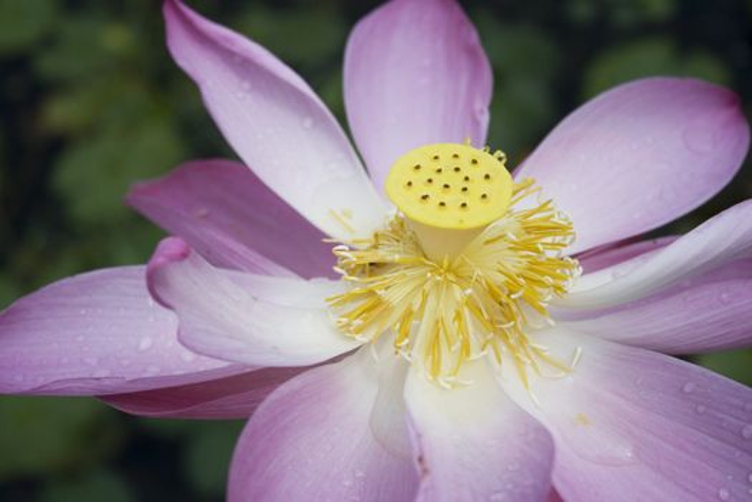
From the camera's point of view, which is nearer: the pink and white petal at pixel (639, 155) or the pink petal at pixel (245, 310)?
The pink petal

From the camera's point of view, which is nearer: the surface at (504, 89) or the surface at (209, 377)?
The surface at (209, 377)

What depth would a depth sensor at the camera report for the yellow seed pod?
365 millimeters

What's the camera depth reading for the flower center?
376 millimeters

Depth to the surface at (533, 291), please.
370 millimeters

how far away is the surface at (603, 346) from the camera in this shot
362 millimeters

